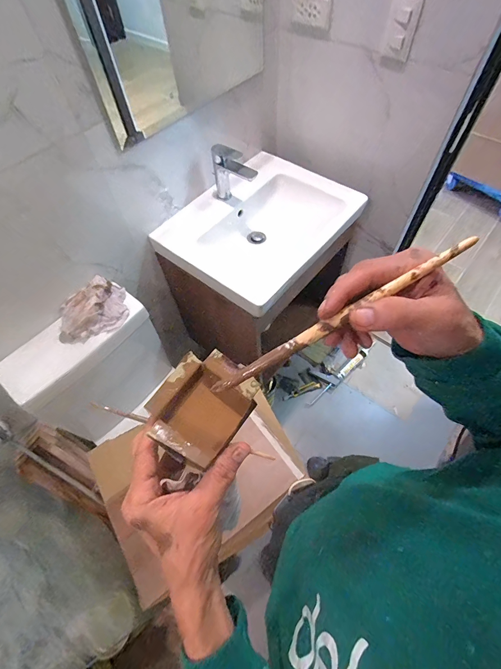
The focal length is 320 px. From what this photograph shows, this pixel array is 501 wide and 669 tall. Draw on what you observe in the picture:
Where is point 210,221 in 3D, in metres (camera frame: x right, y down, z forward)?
(-0.132, -0.369, 1.063)

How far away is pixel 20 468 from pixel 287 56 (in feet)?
4.950

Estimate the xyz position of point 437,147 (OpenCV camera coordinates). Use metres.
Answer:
(0.564, -0.562, 0.976)

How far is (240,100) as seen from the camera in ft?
3.528

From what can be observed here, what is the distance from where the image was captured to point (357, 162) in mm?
1173

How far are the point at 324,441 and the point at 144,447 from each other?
1499mm

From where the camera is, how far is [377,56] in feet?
2.748

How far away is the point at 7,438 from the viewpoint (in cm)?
94.4

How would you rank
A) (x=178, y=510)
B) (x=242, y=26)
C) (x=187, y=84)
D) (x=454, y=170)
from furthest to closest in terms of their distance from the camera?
(x=454, y=170) → (x=187, y=84) → (x=242, y=26) → (x=178, y=510)

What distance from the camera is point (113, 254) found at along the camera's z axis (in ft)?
3.033

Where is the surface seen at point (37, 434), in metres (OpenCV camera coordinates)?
(-0.655, 0.306, 0.996)

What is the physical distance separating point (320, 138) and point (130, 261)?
2.642 ft

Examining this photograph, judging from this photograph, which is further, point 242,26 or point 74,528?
point 74,528

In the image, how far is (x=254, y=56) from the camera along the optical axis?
1049mm

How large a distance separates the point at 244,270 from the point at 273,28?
683 mm

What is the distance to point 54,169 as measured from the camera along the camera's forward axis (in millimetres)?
685

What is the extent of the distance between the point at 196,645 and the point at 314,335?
0.843ft

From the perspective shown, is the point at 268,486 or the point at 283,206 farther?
the point at 283,206

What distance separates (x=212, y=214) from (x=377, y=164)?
61.3 cm

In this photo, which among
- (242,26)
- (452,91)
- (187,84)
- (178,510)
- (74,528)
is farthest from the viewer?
(187,84)

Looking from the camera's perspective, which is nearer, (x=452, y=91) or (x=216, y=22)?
(x=452, y=91)

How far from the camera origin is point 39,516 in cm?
109.4

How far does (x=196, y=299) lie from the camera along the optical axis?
1.184 metres
